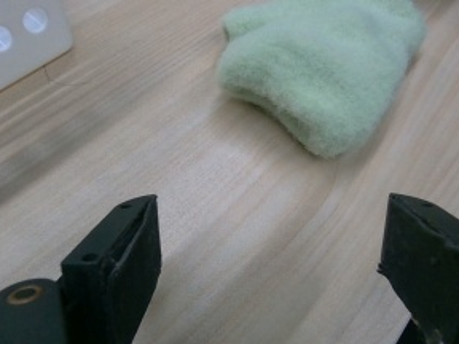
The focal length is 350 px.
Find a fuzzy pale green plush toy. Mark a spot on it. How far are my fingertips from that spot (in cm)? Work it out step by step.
Where the fingertips would meet: at (275, 214), depth ~ 11.4 cm
Fuzzy pale green plush toy: at (316, 56), depth ~ 13.4 cm
Forward = object depth - fingertip depth = 13.4 - 11.4 = 2.0 cm
Right of the fingertips ~ 1.8 cm
Down from the fingertips ~ -6.0 cm
Total distance = sqrt(forward**2 + right**2 + down**2) = sqrt(2.0**2 + 1.8**2 + (-6.0)**2) = 6.6 cm
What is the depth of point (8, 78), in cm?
13.6
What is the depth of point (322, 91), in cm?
13.2
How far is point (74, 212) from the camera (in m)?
0.122
